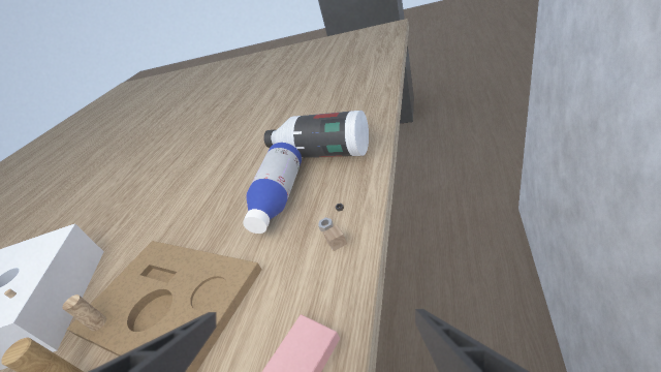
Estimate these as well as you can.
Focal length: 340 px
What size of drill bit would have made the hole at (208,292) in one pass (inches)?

1.7 inches.

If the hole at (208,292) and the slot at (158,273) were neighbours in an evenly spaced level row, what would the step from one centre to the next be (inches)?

3.6 inches.

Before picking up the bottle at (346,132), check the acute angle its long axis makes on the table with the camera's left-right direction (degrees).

18°.

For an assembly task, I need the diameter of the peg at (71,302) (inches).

0.7 inches.

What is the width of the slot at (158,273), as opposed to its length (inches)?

0.6 inches.

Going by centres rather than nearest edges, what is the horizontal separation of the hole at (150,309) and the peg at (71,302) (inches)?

2.4 inches.

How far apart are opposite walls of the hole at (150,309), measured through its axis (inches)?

2.0 inches.

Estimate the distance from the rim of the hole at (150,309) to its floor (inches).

0.5 inches.

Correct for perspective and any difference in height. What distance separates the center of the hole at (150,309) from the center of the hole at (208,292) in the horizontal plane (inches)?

2.7 inches.

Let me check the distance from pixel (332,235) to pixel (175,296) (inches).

7.4 inches.

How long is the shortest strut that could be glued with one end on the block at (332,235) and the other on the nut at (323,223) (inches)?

0.6 inches.

